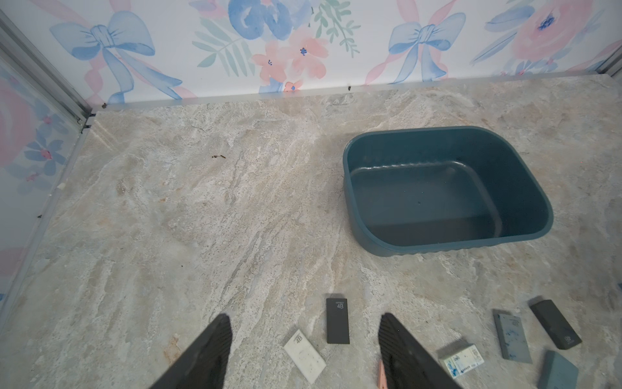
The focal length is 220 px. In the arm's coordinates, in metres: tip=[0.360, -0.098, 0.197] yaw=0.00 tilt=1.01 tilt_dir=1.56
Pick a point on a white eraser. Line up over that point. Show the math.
White eraser: at (305, 354)
Where the gripper would land: (303, 331)
Error right in the picture ≈ 0.001 m
Error up in the picture ≈ -0.021 m
Picture right, in the arm's axes = (cos(yaw), sin(yaw)) = (cos(0.00), sin(0.00)) = (1.000, 0.000)
Picture up, in the arm's axes = (-sin(yaw), cos(yaw)) = (0.000, 1.000)
Move = error right × picture right + error up × picture up = 0.001 × (1.000, 0.000) + (-0.021) × (0.000, 1.000) = (0.001, -0.021) m
Target = tip + move = (0.360, -0.098) + (0.001, -0.021) = (0.361, -0.119) m
Distance to move = √(0.001² + (-0.021)²) = 0.021 m
Lined up already (within 0.02 m)? 0.021 ≥ 0.02, so no
